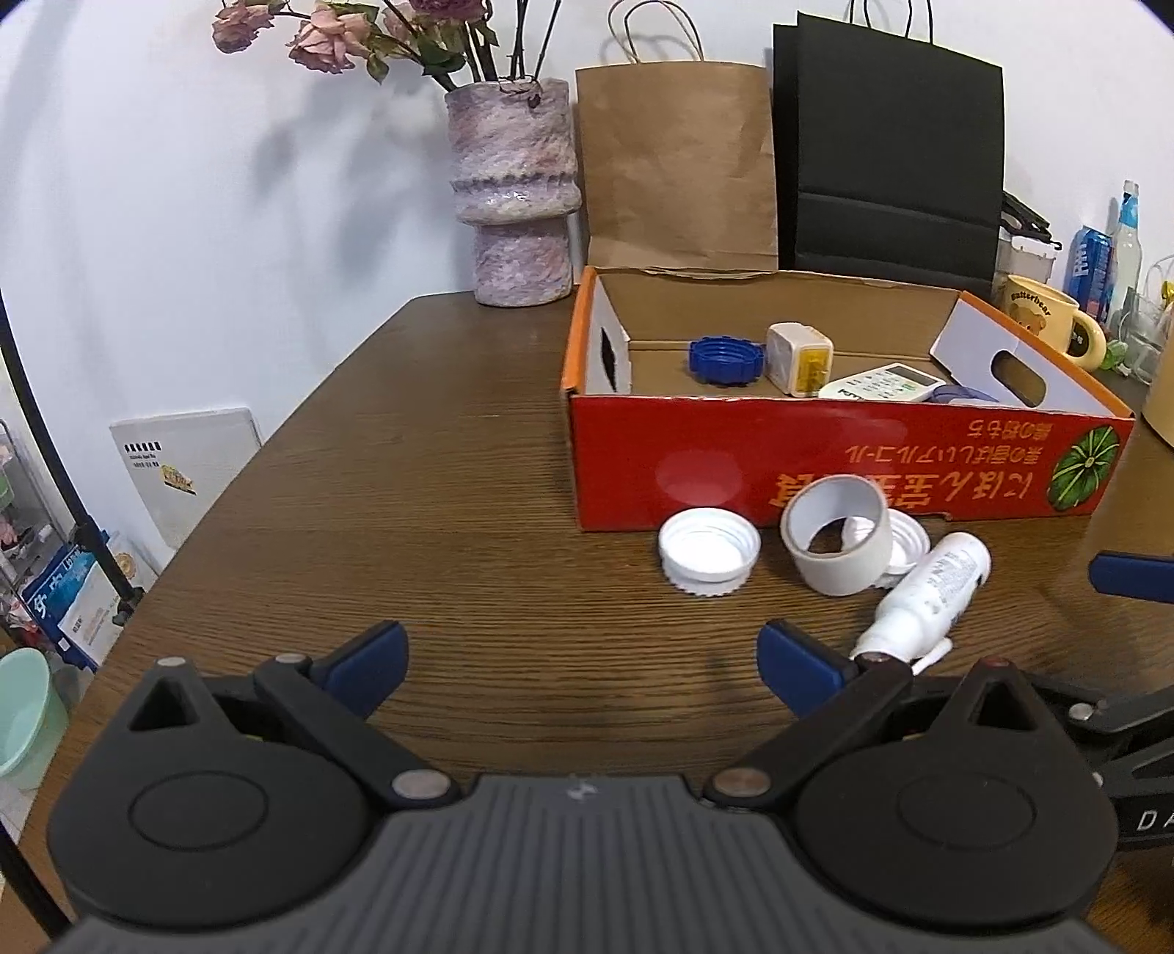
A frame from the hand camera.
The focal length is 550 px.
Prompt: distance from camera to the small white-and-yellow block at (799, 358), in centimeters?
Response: The camera is 33.0 centimeters from the small white-and-yellow block at (799, 358).

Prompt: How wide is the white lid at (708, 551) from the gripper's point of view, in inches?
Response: Probably around 1.6 inches.

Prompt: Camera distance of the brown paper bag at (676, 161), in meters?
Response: Its depth is about 0.481 meters.

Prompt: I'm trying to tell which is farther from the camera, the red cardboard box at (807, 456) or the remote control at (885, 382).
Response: The remote control, I'd say.

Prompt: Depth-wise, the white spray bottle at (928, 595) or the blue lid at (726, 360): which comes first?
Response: the white spray bottle

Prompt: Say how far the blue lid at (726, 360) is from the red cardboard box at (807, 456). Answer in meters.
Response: Around 0.154 meters, point to point.

